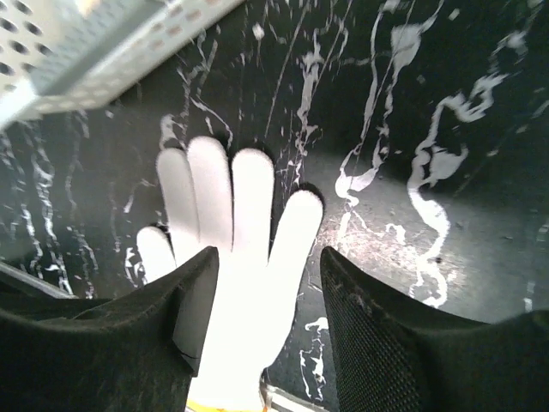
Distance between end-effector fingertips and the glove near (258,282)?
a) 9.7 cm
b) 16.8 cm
a

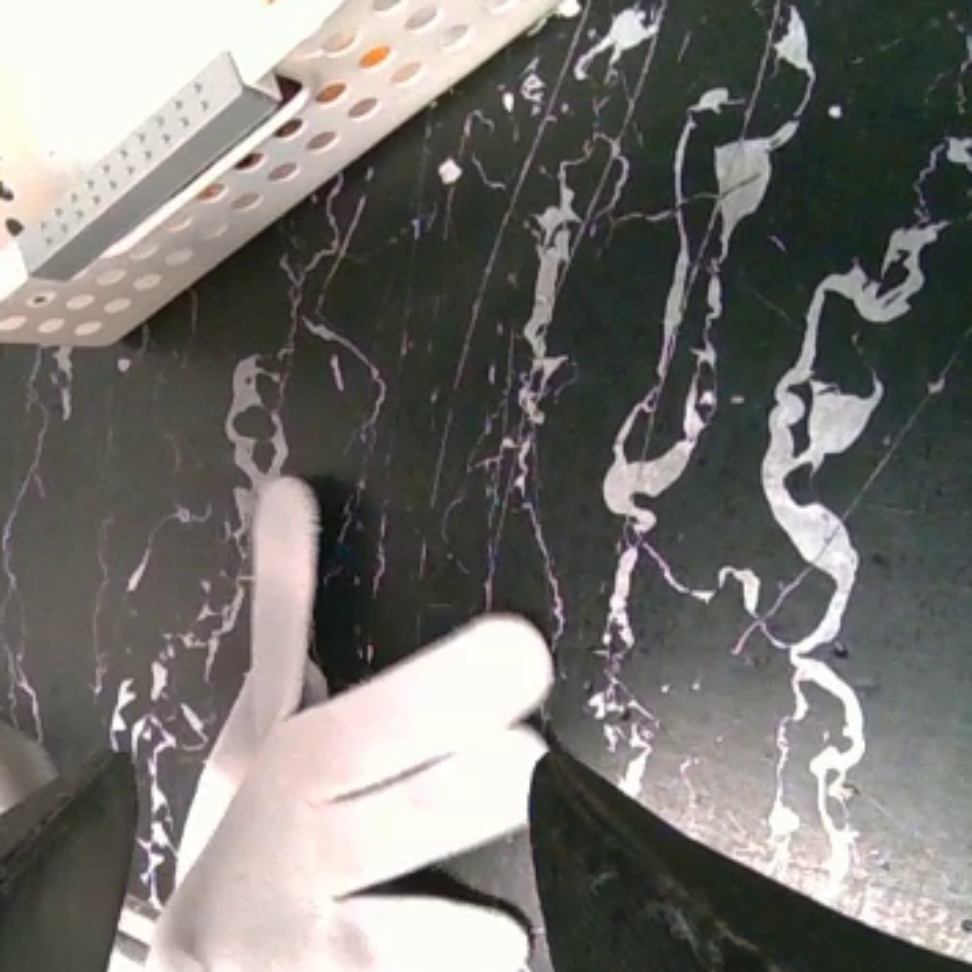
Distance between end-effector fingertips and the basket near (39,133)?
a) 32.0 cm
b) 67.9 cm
a

